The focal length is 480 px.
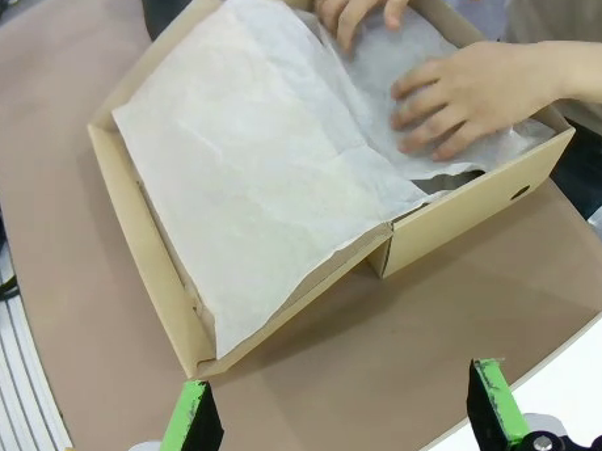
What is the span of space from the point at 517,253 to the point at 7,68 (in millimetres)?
917

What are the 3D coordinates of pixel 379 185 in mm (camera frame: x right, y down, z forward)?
(62, -32, 378)

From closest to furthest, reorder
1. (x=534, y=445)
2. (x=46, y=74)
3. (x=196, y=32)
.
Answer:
(x=534, y=445) → (x=196, y=32) → (x=46, y=74)

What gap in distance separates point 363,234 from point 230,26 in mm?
250

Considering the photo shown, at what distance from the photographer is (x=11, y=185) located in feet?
2.052

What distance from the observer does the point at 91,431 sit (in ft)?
1.428

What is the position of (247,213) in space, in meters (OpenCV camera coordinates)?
(-0.047, -0.011, 0.411)

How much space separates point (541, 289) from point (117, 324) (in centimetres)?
43.8

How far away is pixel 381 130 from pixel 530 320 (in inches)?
8.95

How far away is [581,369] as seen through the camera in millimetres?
264

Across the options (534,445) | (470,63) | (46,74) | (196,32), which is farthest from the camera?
(46,74)

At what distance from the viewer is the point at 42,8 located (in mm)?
848

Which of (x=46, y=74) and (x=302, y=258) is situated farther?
(x=46, y=74)

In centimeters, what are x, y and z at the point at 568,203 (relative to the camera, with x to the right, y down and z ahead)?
(28.0, -2.6, 44.9)

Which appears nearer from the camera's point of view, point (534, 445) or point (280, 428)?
point (534, 445)

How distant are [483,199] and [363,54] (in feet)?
0.670

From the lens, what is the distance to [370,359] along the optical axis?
412 mm

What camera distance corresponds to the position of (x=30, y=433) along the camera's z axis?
56.2 centimetres

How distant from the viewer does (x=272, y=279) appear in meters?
0.391

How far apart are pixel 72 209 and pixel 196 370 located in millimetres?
299

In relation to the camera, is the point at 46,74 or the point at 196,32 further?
the point at 46,74

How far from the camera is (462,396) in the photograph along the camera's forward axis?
38.8 centimetres

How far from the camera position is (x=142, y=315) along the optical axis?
486mm
